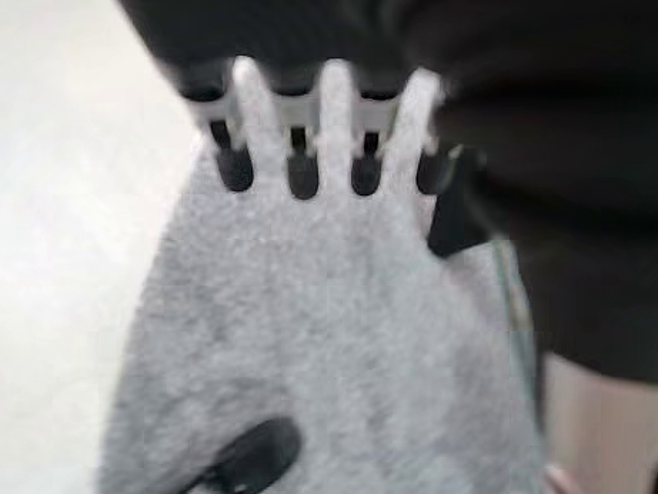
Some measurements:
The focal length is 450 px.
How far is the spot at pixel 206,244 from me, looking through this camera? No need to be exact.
669 millimeters
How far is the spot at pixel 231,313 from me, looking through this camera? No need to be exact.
631 millimeters
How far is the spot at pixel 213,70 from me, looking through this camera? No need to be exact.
99 millimeters
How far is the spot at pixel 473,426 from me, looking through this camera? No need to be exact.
597 millimeters
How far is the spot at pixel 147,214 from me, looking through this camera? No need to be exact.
680 millimeters
